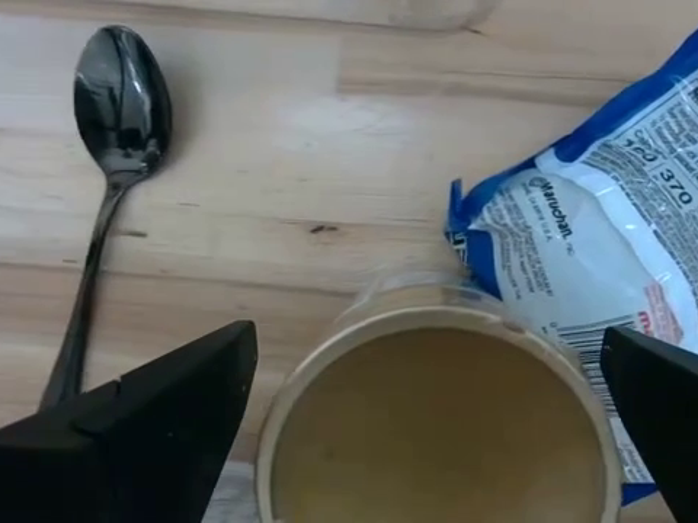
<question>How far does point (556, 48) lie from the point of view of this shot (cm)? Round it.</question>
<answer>17 cm</answer>
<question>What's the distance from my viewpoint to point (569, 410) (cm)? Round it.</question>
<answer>7 cm</answer>
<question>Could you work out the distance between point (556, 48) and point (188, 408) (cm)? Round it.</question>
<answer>17 cm</answer>
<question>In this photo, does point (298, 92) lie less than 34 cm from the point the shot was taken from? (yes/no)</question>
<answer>Yes</answer>
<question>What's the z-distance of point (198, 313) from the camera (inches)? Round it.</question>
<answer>8 in</answer>
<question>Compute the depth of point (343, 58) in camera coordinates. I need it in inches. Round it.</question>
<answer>7 in</answer>
